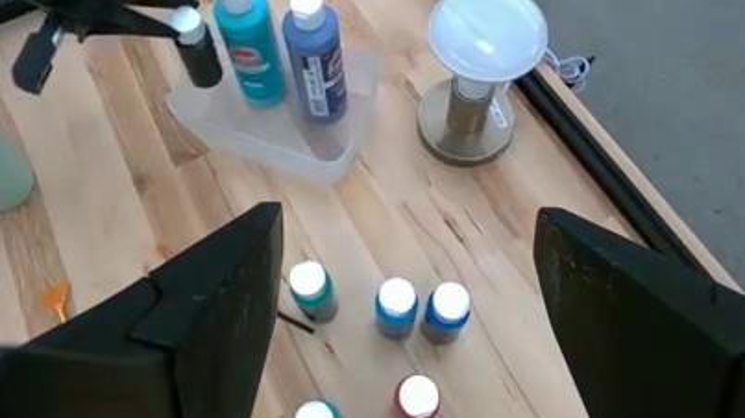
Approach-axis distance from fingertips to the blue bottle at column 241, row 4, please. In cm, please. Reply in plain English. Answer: Something like 42.8 cm.
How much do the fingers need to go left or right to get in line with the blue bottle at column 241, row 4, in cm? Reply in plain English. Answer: Around 11.2 cm to the left.
